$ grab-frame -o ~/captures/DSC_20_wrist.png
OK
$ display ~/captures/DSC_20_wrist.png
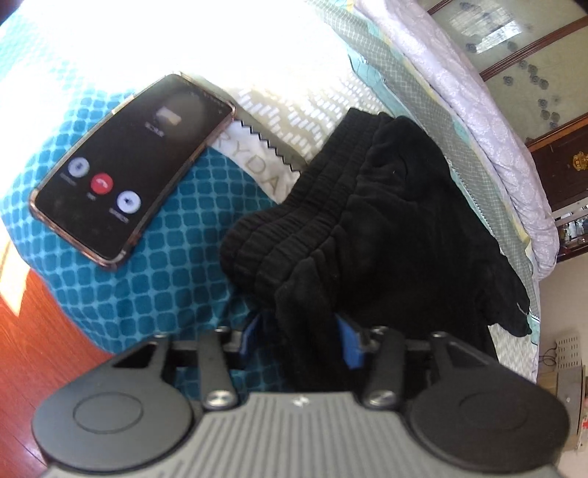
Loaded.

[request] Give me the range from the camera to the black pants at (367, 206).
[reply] 19.8 cm
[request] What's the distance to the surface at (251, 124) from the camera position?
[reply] 21.8 cm
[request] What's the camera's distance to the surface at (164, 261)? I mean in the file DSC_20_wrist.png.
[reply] 14.3 cm
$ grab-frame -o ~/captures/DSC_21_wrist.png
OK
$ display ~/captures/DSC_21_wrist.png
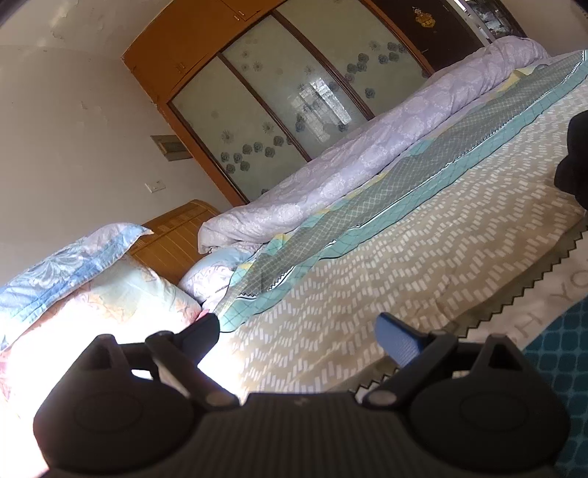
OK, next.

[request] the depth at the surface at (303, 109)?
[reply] 205.5 cm
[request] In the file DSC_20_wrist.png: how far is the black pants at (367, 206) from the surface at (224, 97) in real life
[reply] 15.7 cm
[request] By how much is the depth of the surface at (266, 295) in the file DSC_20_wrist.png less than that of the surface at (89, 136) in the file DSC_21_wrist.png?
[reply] 108.2 cm
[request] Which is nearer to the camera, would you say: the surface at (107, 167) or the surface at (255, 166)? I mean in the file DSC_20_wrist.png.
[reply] the surface at (107, 167)
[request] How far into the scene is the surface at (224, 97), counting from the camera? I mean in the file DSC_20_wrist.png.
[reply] 21.0 cm
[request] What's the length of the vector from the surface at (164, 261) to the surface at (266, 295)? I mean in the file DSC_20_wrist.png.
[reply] 6.3 cm
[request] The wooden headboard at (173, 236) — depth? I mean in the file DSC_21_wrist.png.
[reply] 136.9 cm
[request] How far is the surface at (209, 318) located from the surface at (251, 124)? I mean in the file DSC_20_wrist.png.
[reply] 16.5 cm
